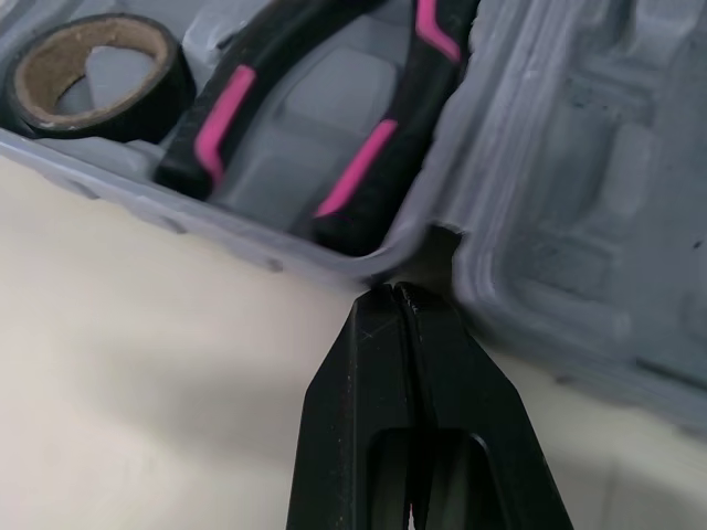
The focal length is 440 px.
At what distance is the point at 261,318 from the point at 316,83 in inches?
2.41

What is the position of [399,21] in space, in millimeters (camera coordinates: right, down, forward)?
(13, -69, 123)

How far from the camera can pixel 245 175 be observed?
0.325 feet

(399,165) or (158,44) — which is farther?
(158,44)

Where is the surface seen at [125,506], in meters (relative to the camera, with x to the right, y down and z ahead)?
(-0.045, 0.048, 0.085)

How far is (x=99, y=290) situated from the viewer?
10.0cm

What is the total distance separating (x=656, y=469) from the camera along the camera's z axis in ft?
0.275

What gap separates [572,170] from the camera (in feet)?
0.339

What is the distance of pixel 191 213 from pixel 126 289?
0.028 meters

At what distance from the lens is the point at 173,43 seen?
110 mm

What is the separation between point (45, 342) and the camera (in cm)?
9.7

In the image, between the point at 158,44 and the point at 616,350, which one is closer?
the point at 616,350

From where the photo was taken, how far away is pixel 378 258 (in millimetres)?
82

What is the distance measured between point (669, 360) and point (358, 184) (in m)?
0.071

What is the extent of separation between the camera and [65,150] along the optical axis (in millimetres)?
96

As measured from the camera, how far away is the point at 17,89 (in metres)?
0.104

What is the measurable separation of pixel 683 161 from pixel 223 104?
0.111m

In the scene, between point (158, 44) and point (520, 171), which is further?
point (158, 44)

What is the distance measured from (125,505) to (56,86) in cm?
10.5

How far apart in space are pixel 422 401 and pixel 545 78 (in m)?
0.080

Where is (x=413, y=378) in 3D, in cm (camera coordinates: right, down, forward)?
(0.9, 1.7, 6.5)
